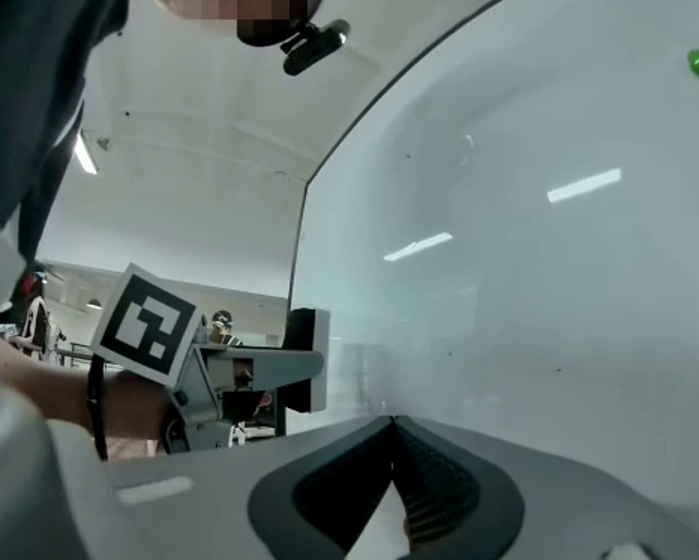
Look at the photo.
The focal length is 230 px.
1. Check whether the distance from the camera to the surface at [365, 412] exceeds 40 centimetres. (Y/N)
N.
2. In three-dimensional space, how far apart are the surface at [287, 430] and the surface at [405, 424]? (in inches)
The distance is about 19.1 inches.
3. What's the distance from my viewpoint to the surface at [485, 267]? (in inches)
The depth is 6.1 inches.
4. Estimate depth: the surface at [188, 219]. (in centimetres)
343.3 centimetres from the camera.
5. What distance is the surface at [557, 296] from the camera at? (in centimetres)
10.4 centimetres from the camera.
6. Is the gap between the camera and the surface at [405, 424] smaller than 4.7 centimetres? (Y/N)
N.
